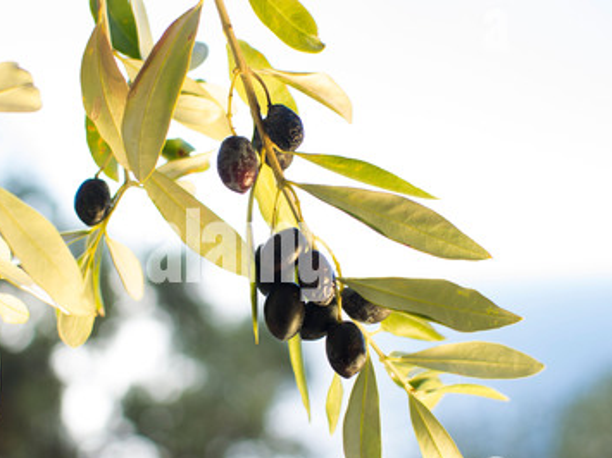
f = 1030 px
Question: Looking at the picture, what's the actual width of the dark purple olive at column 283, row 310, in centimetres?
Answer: 1.1 cm

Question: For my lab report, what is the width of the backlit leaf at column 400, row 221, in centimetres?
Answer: 1.2 cm

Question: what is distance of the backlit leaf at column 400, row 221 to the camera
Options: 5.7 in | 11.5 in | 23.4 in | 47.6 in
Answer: 11.5 in

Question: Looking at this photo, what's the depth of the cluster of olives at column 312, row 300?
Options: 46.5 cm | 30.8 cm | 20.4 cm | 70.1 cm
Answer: 30.8 cm

